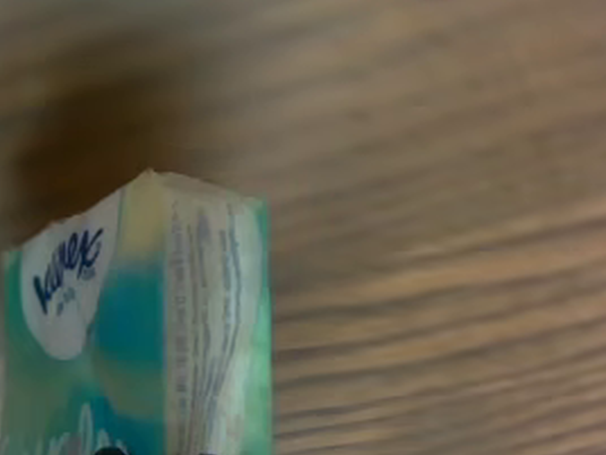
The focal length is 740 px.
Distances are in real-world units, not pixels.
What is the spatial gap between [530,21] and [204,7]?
2.99 inches

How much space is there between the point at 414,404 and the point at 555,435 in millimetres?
44

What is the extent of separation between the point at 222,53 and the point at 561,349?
0.394 ft

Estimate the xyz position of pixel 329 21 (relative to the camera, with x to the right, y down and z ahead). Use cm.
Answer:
(0.5, -4.5, 16.3)

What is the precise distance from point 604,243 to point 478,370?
0.045 metres

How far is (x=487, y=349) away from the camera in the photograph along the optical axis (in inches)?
7.87

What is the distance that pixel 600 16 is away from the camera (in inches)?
7.21

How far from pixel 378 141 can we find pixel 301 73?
2.5cm

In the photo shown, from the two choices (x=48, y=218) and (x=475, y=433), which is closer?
(x=48, y=218)

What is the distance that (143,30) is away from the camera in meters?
0.151

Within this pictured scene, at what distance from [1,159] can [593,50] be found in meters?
0.139

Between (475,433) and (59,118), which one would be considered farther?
(475,433)

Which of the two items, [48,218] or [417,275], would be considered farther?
[417,275]

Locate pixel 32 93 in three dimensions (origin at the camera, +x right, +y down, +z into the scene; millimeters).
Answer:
(-57, -28, 148)

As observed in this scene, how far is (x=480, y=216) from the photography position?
0.188m

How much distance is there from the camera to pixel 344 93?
16.9 centimetres

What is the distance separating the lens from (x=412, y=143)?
0.582ft

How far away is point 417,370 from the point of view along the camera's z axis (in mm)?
195

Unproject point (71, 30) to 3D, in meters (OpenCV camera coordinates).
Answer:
(-0.048, -0.041, 0.147)

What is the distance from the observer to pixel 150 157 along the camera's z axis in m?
0.159

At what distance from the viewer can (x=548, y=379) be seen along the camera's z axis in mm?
208
